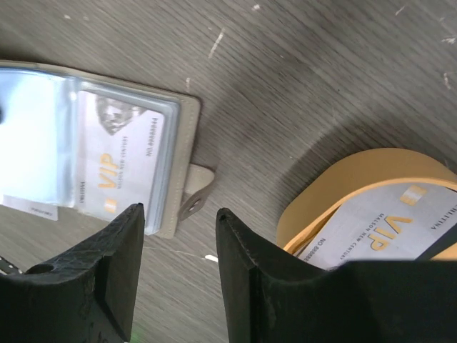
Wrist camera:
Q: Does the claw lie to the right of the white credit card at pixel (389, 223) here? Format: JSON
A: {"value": false}
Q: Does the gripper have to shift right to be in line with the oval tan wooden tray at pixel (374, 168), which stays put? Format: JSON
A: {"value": true}
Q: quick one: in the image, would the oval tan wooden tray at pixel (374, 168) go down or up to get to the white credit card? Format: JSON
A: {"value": "down"}
